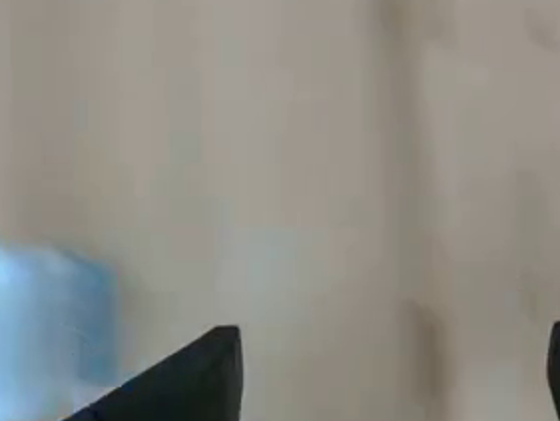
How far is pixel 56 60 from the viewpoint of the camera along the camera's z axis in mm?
422

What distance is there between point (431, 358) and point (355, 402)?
0.165 ft

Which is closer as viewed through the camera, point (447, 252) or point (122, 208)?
point (447, 252)

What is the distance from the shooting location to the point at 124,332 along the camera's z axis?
393 millimetres

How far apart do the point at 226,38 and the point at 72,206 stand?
0.458ft

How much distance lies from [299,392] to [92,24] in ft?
0.856

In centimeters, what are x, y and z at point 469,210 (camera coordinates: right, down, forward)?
(11.1, 0.0, 36.9)

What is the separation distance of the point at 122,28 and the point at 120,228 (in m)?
0.125

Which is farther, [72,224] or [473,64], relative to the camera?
[72,224]

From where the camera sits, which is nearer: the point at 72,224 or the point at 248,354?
the point at 248,354

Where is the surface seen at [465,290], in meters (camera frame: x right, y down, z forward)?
(0.107, 0.046, 0.363)

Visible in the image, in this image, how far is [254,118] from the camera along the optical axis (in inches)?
15.63

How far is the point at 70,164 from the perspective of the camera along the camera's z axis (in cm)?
41.2

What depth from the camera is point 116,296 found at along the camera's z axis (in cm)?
39.6

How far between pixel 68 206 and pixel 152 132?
6.9 centimetres

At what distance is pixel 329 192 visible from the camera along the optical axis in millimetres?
384

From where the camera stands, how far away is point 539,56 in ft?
1.227

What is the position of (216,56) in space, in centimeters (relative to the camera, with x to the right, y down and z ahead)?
(-3.8, -9.4, 40.6)

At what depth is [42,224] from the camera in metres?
0.410

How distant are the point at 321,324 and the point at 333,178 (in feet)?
0.282

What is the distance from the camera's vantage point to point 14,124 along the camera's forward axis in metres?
0.421
